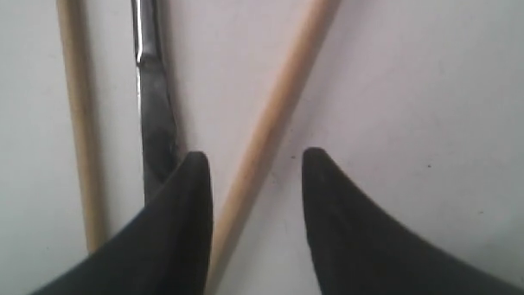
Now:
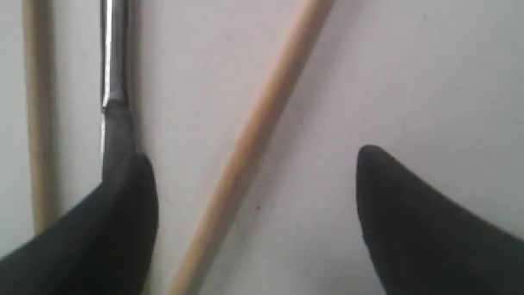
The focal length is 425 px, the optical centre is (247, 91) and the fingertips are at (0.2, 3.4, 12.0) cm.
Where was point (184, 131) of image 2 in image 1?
[217, 84]
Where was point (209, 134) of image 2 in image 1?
[242, 87]
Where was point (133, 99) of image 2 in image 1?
[166, 52]
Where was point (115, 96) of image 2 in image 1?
[148, 50]
